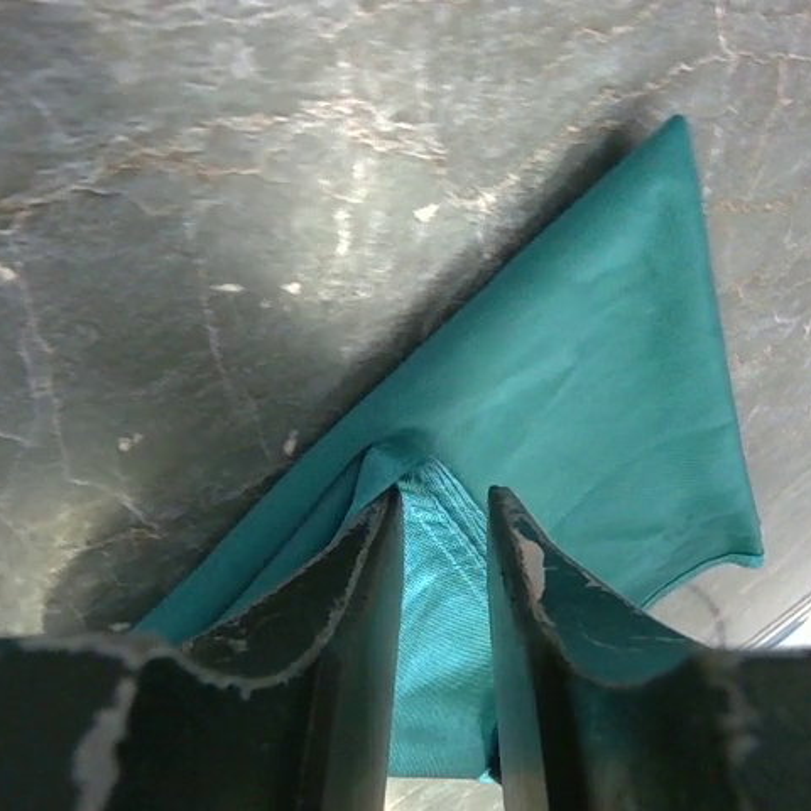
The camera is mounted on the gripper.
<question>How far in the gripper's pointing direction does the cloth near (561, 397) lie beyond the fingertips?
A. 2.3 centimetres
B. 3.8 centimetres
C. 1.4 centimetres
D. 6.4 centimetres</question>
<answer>B</answer>
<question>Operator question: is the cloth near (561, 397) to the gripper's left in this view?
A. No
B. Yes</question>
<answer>A</answer>
